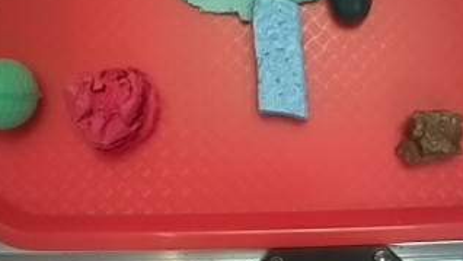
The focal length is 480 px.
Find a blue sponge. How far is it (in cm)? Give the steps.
Position in the image: (280, 56)
Edge pixels: (256, 60), (302, 56)
Apparent span = sqrt((302 - 256)^2 + (60 - 56)^2) = 46 px
Physical span ≈ 2.9 cm
Depth = focal length * physical span / apparent span = 480 * 2.9 / 46 = 30.3 cm
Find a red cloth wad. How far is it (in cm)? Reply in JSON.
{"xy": [111, 108], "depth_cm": 29.3}
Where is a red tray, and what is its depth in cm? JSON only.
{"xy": [286, 206], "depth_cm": 30.9}
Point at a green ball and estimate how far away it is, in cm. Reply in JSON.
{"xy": [3, 91], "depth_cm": 28.3}
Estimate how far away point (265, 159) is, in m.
0.311
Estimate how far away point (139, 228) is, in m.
0.296
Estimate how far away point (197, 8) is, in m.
0.318
